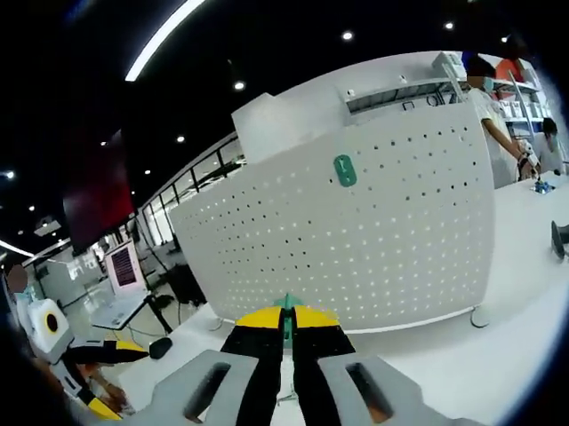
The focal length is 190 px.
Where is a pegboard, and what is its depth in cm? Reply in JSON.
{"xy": [373, 240], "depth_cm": 26.1}
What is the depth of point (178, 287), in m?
2.204
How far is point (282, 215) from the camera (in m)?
0.311
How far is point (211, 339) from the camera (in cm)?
42.4
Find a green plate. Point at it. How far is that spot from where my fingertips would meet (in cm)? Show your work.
Where the fingertips would meet: pixel (303, 296), depth: about 12.8 cm
Green plate: pixel (344, 170), depth: about 24.9 cm
Forward = object depth - fingertip depth = 24.9 - 12.8 = 12.1 cm
Right of the fingertips: about 6.8 cm
Down from the fingertips: about -12.4 cm
Total distance = sqrt(forward^2 + right^2 + down^2) = sqrt(12.1^2 + 6.8^2 + (-12.4)^2) = 18.6 cm
